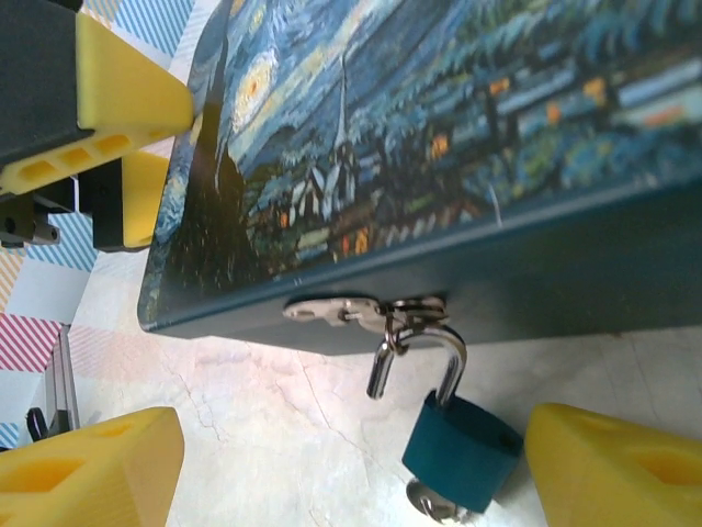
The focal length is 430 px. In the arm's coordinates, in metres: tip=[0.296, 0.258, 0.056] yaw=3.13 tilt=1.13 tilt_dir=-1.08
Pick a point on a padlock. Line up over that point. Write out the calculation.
Padlock: at (464, 450)
Going straight down, the gripper lands at: (414, 433)
Error right in the image ≈ 0.012 m
Error up in the image ≈ -0.004 m
Image right, in the arm's axes = (cos(yaw), sin(yaw)) = (cos(3.13), sin(3.13)) = (-1.000, 0.012)
Image up, in the arm's axes = (-sin(yaw), cos(yaw)) = (-0.012, -1.000)
Move = error right · image right + error up · image up = 0.012 · (-1.000, 0.012) + (-0.004) · (-0.012, -1.000) = (-0.012, 0.004) m
Target = tip + move = (0.296, 0.258) + (-0.012, 0.004) = (0.284, 0.262) m
Distance to move = √((-0.012)² + 0.004²) = 0.013 m
Lined up before moving (within 0.02 m)? 0.013 < 0.02, so yes
